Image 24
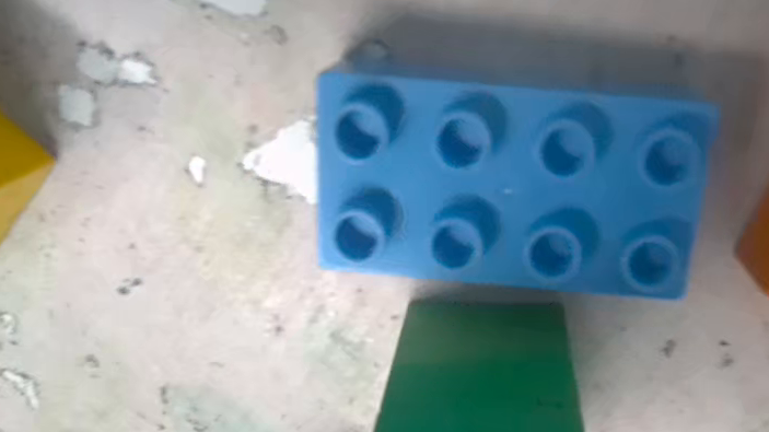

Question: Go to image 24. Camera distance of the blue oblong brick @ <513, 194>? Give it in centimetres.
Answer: 12.2 centimetres

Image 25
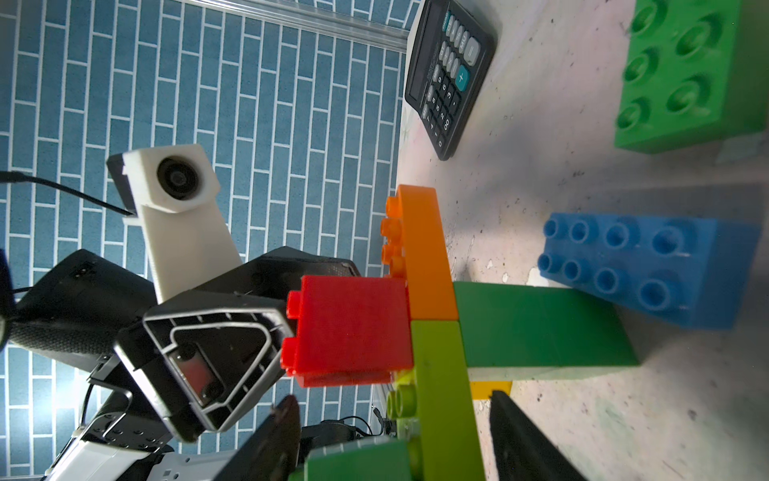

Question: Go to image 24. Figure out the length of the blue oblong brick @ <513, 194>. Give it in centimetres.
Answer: 6.4 centimetres

